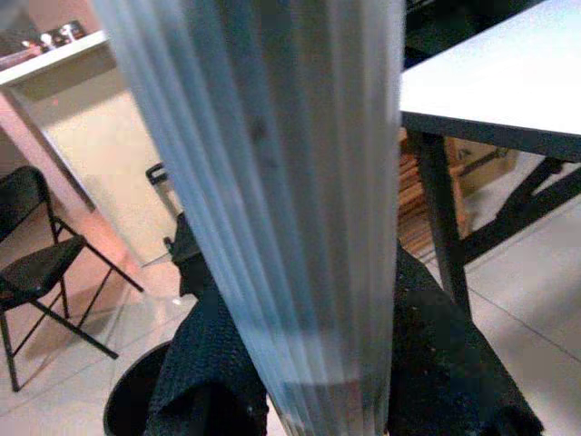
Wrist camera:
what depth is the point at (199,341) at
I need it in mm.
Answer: Somewhere near 63 mm.
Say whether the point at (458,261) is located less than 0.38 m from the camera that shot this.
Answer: no
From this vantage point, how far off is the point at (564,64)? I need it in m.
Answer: Close to 0.286 m.
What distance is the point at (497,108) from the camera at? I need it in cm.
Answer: Close to 26.0 cm.
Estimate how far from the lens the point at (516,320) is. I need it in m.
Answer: Close to 0.851 m.
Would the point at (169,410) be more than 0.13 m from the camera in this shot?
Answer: no
